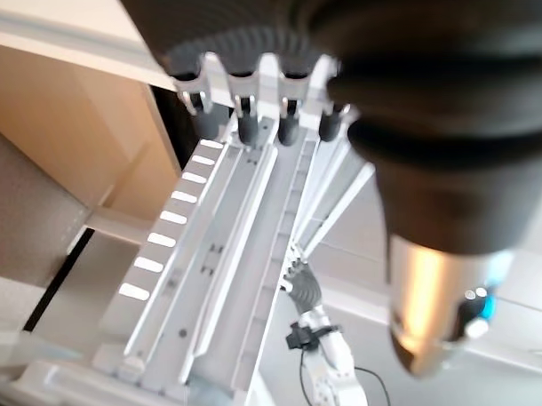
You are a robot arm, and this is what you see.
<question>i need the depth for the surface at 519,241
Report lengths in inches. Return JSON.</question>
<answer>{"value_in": 2.7}</answer>
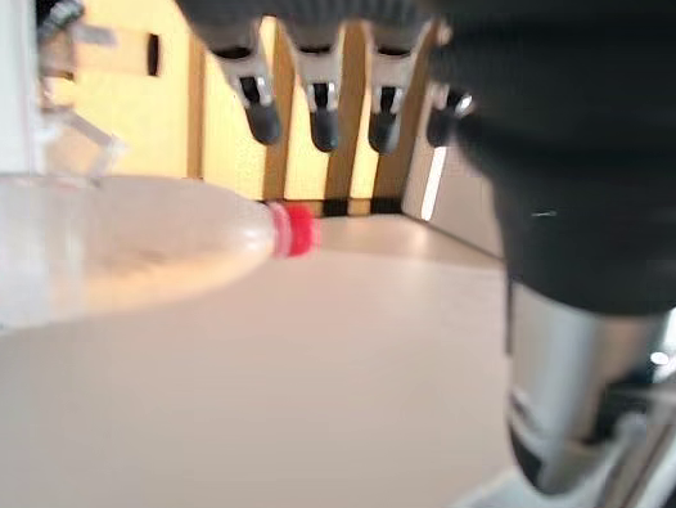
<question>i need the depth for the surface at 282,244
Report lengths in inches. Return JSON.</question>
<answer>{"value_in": 9.1}</answer>
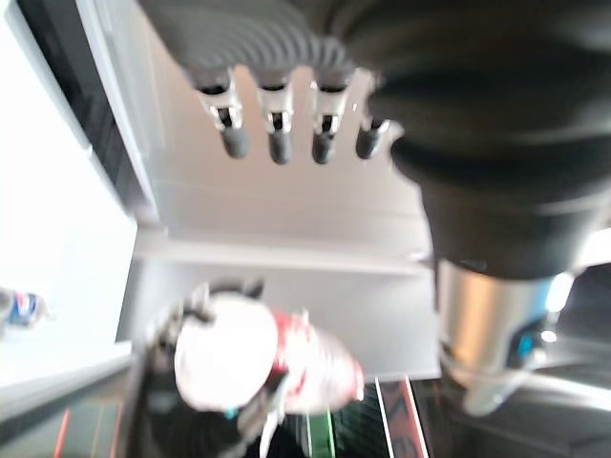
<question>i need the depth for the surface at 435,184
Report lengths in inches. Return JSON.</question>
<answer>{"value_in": 2.8}</answer>
